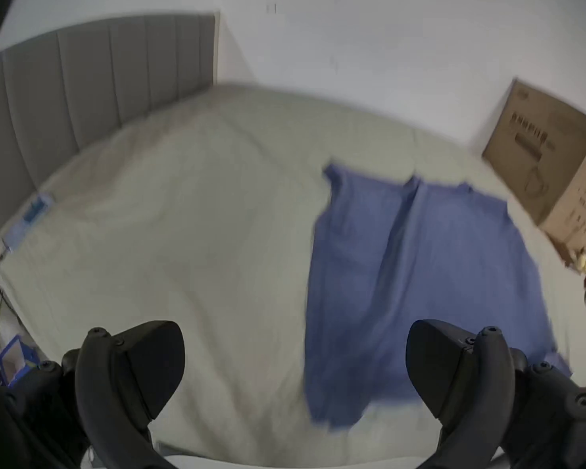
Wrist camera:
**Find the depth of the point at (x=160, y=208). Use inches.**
Relative to the camera, the point at (x=160, y=208) sits at a depth of 12.8 in.

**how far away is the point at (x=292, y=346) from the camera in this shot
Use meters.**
The distance between the lens and the point at (x=292, y=346) is 0.227 m.

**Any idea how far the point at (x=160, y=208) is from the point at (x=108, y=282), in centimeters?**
The Euclidean distance from the point at (x=160, y=208) to the point at (x=108, y=282) measures 14.8 cm.

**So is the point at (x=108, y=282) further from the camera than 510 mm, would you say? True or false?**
False.

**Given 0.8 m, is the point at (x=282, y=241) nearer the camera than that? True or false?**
True.

